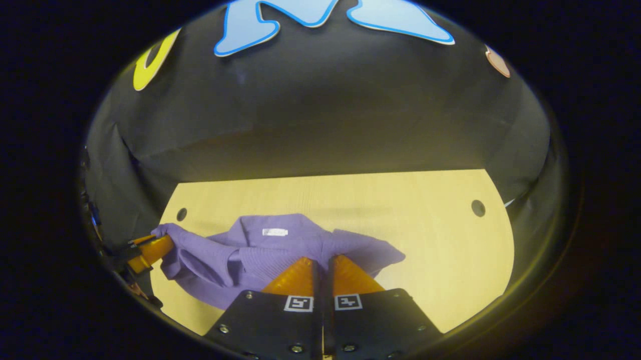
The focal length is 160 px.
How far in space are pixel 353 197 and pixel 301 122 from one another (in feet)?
0.721

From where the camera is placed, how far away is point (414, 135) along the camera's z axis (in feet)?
0.950

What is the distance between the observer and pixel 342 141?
32.4 centimetres

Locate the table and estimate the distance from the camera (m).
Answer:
(426,235), 0.271 m

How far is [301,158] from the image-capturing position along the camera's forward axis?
0.375 metres

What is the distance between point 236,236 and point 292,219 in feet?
0.473

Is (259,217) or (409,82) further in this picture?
(259,217)

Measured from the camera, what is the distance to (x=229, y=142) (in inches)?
12.89

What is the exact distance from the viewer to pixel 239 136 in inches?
12.36

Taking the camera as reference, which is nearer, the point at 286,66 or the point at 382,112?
the point at 286,66

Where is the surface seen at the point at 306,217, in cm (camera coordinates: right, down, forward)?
(-3.2, 7.8, 32.5)

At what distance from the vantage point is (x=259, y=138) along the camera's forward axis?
0.321 m

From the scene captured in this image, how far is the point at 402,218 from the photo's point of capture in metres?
0.312

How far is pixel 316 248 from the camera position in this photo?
14.3 cm

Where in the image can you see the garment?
(260, 249)

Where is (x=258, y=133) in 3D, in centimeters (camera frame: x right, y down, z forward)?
(-13.5, -12.3, 30.7)

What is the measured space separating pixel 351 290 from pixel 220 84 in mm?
371

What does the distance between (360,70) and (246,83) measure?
192 millimetres

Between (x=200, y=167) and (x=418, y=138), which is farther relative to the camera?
(x=200, y=167)
